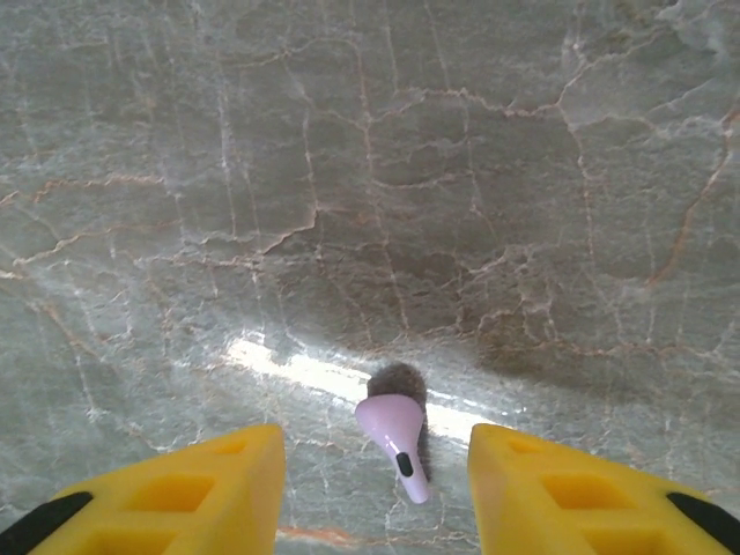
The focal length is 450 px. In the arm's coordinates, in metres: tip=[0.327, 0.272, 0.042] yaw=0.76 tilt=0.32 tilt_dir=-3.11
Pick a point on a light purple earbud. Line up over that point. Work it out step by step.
Light purple earbud: pixel (391, 419)
Going straight down, the gripper lands at: (393, 402)
Offset right in the image ≈ -0.001 m
Offset up in the image ≈ -0.004 m
Image right, in the arm's axes = (cos(yaw), sin(yaw)) = (cos(0.76), sin(0.76)) = (0.725, 0.689)
Image up, in the arm's axes = (-sin(yaw), cos(yaw)) = (-0.689, 0.725)
Move = offset right × image right + offset up × image up = -0.001 × (0.725, 0.689) + (-0.004) × (-0.689, 0.725) = (0.002, -0.004) m
Target = tip + move = (0.327, 0.272) + (0.002, -0.004) = (0.329, 0.268) m
Distance to move = √(0.002² + (-0.004)²) = 0.004 m
Lined up to begin with (within 0.02 m)? 0.004 < 0.02, so yes
